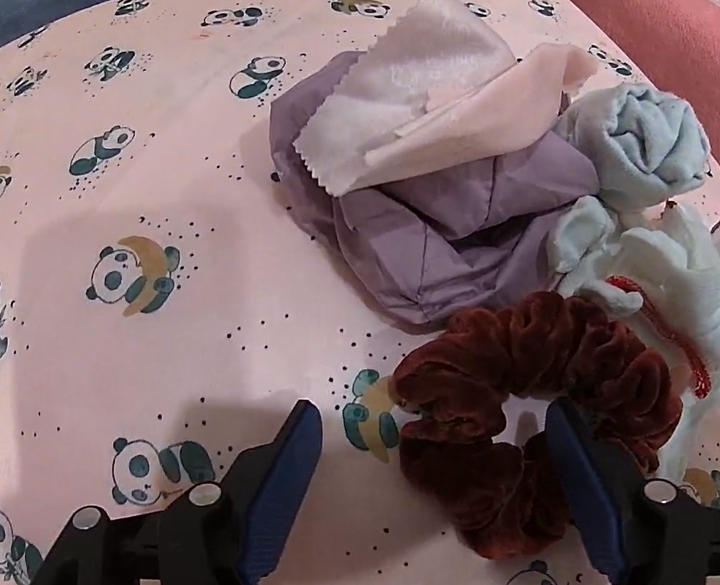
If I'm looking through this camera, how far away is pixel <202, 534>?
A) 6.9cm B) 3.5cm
A)
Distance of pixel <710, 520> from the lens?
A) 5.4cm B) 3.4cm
A)
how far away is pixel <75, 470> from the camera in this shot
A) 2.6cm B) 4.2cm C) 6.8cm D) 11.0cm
D)
